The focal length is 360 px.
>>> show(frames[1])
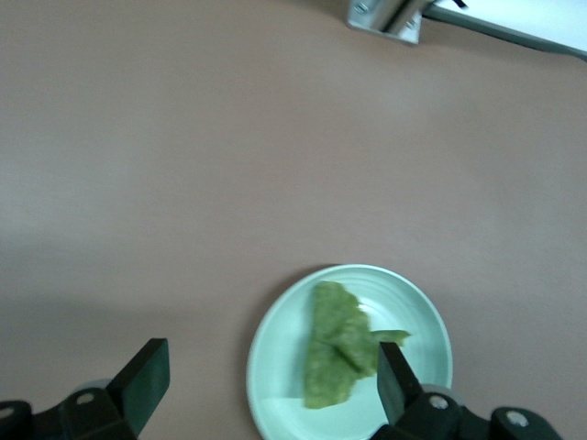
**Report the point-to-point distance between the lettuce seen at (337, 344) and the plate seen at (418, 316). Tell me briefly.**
Just about 3.4in.

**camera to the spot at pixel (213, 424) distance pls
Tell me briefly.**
Roughly 12.7in from the viewpoint.

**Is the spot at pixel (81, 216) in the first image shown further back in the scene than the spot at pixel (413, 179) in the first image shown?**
No.

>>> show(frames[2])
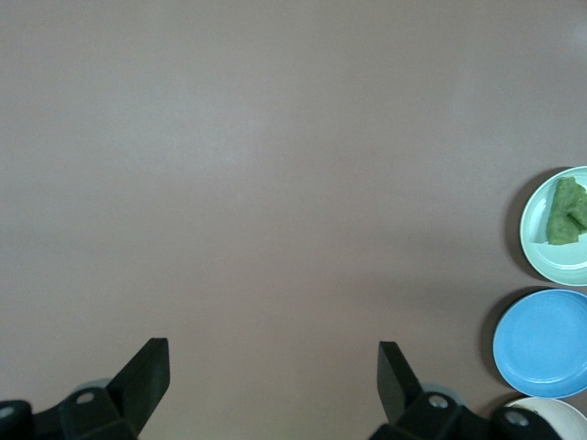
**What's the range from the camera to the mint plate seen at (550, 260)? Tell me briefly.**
Close to 23.5in.

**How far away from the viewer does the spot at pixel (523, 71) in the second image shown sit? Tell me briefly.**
22.4in or so.

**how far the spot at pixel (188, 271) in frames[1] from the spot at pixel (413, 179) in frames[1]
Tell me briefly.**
Roughly 9.8in in a straight line.

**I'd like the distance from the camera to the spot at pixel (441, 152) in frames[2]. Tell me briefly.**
I'd estimate 23.3in.

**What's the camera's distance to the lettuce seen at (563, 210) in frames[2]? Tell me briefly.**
The depth is 22.6in.

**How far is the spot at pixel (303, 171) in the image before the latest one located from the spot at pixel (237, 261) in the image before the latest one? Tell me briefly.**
Looks like 4.3in.

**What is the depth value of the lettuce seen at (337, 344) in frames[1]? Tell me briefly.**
Around 12.9in.

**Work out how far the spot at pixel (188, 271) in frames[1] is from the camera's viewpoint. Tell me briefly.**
12.9in, roughly.

